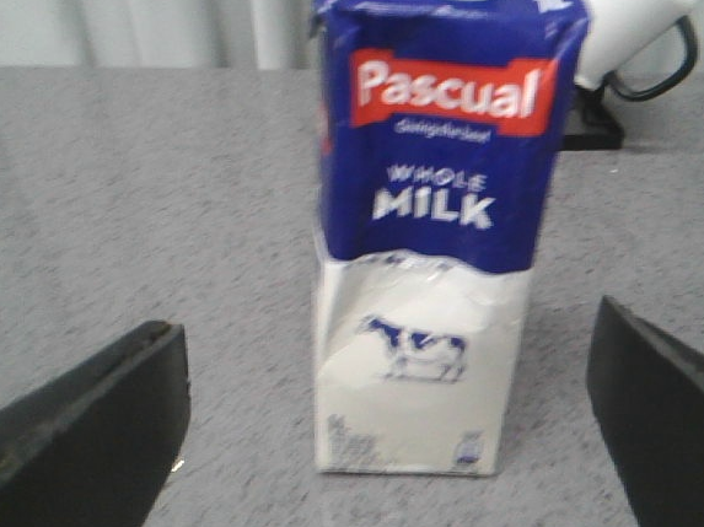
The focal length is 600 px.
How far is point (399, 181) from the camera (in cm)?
17.8
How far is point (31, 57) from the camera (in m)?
0.61
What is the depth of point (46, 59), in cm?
61.5
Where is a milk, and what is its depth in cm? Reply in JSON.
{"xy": [446, 84], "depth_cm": 16.0}
